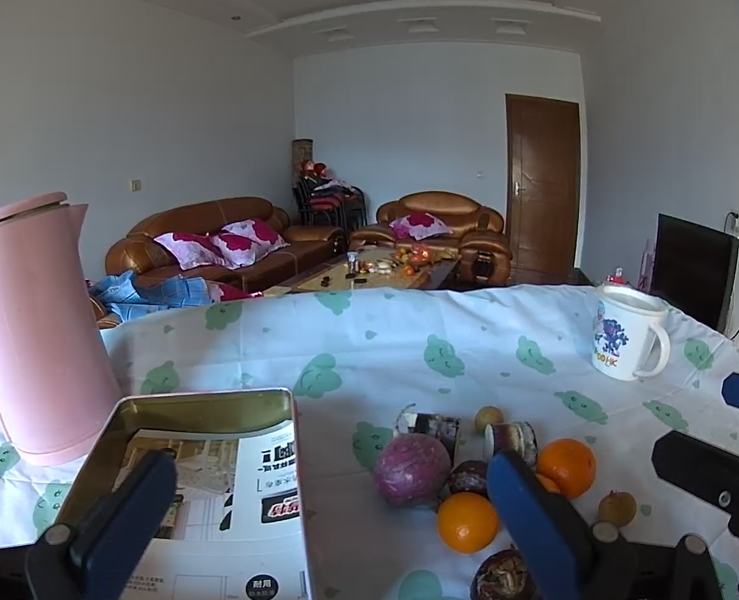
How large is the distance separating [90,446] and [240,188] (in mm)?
3719

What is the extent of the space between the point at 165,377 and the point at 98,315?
90.2cm

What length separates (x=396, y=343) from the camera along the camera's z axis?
0.431 m

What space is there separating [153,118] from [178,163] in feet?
1.570

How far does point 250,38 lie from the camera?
11.032 ft

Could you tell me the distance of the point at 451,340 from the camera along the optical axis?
1.450 feet

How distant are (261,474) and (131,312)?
109.1 centimetres

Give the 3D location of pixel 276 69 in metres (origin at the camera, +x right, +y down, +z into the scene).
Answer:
(-1.045, -2.887, 3.894)

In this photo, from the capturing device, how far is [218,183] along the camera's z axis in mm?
3256

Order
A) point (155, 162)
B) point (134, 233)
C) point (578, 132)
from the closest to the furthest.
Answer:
point (134, 233) < point (155, 162) < point (578, 132)

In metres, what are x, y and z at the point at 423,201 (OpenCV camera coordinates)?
(0.585, -1.059, 3.893)

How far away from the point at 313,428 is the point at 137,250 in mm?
2410

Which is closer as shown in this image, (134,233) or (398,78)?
(134,233)

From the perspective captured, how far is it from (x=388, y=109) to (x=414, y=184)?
38.50 inches

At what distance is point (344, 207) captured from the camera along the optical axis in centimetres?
405.4

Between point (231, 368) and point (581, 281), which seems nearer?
point (231, 368)

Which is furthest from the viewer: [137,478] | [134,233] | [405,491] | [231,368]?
[134,233]

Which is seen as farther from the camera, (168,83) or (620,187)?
(620,187)

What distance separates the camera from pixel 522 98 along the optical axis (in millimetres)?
3616

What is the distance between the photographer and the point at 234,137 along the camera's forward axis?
134.44 inches

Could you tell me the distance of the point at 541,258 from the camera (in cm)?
405.5

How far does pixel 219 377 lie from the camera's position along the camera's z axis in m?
0.367

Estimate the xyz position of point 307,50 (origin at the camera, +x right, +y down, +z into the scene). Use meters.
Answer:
(-0.674, -3.197, 3.943)
